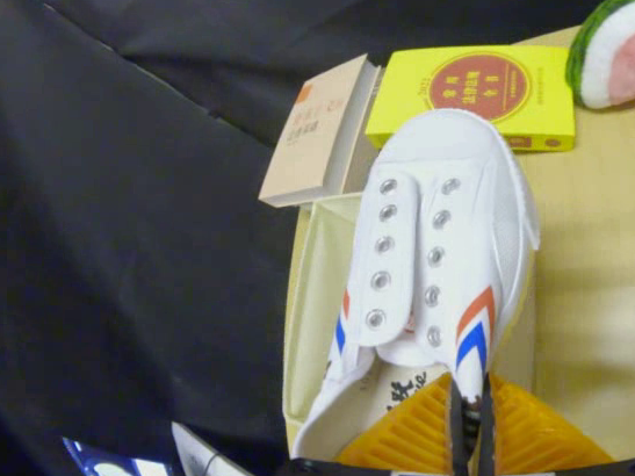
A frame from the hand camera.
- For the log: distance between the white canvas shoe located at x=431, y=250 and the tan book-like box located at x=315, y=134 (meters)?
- Approximately 0.434 meters
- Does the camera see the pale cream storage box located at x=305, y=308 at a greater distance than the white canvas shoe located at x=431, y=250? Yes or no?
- Yes
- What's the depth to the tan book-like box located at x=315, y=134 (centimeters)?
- Approximately 53.9 centimeters
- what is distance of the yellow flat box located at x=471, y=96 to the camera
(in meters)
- Approximately 0.400 meters
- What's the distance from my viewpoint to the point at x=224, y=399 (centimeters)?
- Approximately 86.6 centimeters
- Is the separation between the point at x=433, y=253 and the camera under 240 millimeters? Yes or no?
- Yes
